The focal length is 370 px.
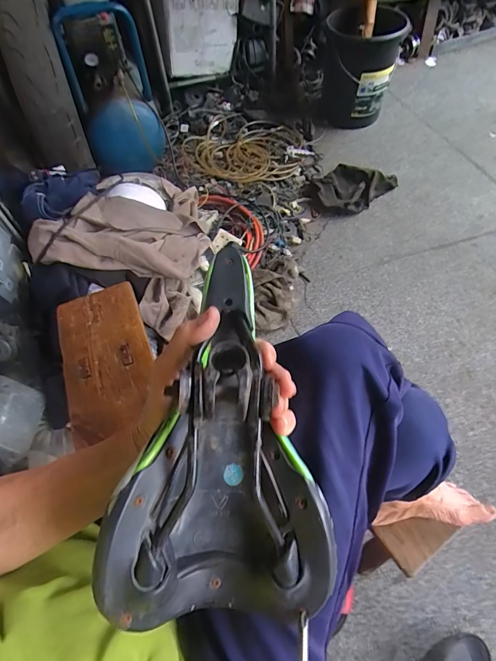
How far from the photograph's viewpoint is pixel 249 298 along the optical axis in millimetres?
284

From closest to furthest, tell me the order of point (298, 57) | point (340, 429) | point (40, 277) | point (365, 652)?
point (340, 429) → point (365, 652) → point (40, 277) → point (298, 57)

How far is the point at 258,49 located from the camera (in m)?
1.772

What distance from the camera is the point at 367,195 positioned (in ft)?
4.524

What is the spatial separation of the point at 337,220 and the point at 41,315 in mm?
1015

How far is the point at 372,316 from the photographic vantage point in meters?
1.107

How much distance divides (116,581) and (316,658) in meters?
0.164

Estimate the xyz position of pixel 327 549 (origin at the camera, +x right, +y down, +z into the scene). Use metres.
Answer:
(0.049, 0.134, 0.228)

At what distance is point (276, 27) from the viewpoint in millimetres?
1718

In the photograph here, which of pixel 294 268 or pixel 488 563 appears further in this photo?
pixel 294 268

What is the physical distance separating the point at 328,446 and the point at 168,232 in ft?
2.556

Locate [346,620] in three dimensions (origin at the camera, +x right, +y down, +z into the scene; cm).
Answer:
(19.0, 56.4, 72.7)

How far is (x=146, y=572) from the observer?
0.708 feet

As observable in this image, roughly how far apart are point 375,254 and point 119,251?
0.832 meters

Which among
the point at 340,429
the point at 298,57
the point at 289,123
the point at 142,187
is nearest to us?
the point at 340,429

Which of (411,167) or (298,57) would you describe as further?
(298,57)

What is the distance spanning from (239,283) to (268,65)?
77.66 inches

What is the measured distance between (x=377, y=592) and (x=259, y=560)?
2.237 ft

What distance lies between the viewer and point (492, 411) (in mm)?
950

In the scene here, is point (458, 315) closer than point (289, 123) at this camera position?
Yes

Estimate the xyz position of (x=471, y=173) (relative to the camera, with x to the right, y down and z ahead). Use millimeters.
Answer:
(925, -651, 1521)

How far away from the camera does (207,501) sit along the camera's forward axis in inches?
9.87

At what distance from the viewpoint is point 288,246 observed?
1.249 m
